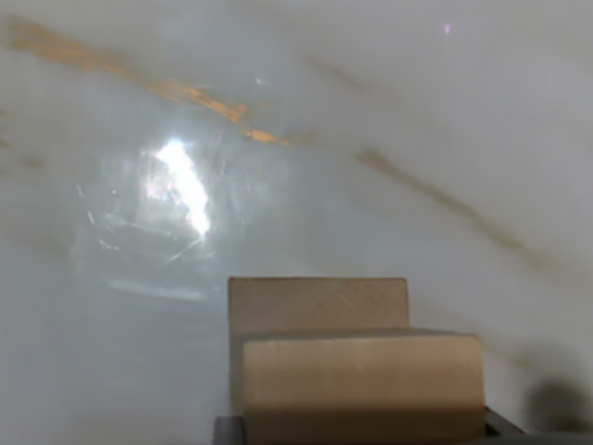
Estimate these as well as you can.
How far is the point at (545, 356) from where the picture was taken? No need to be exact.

12 in

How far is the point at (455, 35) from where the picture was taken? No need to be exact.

13 in

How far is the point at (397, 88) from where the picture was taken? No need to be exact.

13 in

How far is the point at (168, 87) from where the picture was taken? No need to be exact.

12 in

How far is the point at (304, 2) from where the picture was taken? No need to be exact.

13 in

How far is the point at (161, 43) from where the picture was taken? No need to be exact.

12 in

